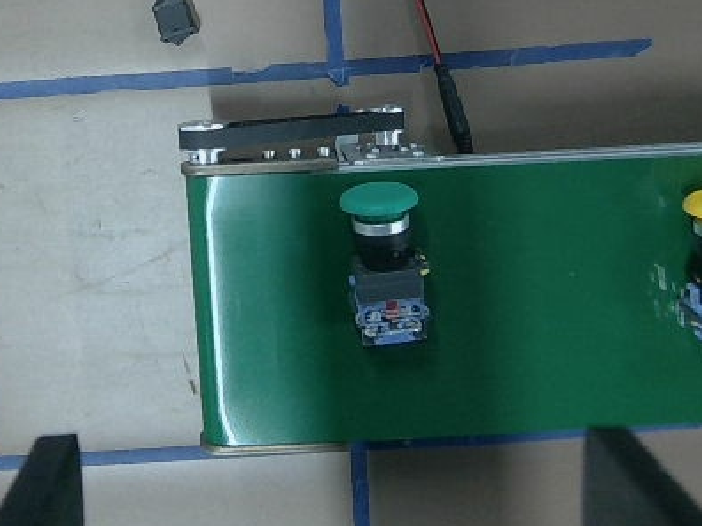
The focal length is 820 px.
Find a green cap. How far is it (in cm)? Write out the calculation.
Position in the image: (376, 202)
Endpoints: (341, 201), (417, 201)
Size in the image = 417 - 341 = 76 px
True size ~ 3.8 cm
Distance from the camera = focal length * true size / size in the image = 820 * 3.8 / 76 = 41.0 cm
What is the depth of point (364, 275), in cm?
41.3
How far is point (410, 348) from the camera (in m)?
0.437
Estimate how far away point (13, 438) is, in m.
0.526
